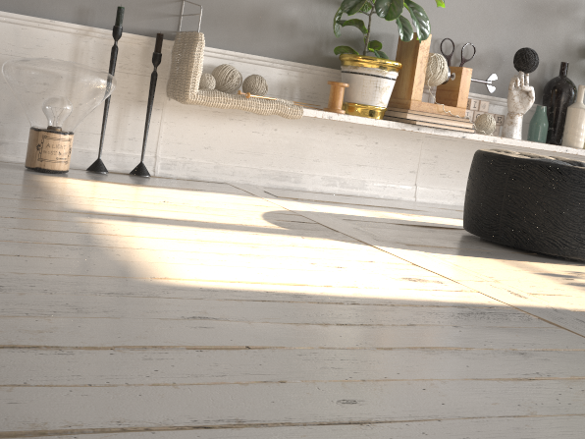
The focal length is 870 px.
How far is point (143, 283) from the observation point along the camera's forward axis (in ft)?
6.01

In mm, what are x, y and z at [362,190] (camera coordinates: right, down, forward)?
(350, -148, 4315)

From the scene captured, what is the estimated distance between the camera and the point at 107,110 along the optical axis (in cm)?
361

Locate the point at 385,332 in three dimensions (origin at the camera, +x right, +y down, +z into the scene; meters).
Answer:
(0.18, 0.22, 1.71)

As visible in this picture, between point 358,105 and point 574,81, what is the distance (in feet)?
5.12

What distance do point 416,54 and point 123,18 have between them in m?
1.37

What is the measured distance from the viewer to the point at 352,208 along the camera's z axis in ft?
12.2

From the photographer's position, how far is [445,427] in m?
1.24

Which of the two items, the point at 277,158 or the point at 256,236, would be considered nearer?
the point at 256,236

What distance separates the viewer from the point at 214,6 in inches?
151

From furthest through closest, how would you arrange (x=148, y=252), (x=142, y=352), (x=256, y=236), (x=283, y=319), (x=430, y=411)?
1. (x=256, y=236)
2. (x=148, y=252)
3. (x=283, y=319)
4. (x=142, y=352)
5. (x=430, y=411)

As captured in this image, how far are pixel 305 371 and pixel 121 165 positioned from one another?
8.42 ft

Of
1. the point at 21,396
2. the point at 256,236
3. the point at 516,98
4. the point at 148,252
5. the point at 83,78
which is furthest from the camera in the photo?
the point at 516,98

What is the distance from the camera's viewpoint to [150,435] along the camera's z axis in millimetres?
1072

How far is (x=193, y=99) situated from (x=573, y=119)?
208 centimetres

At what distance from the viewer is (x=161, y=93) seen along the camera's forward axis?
12.5 ft

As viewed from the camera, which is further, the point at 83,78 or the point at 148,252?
the point at 83,78

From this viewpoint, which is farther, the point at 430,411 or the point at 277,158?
the point at 277,158

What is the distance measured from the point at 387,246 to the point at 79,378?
1676 millimetres

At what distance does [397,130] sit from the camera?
435 cm

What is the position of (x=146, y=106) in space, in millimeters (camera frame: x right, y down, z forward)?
(-637, -496, 3810)

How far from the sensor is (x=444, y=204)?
177 inches

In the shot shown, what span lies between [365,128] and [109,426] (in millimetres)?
3323
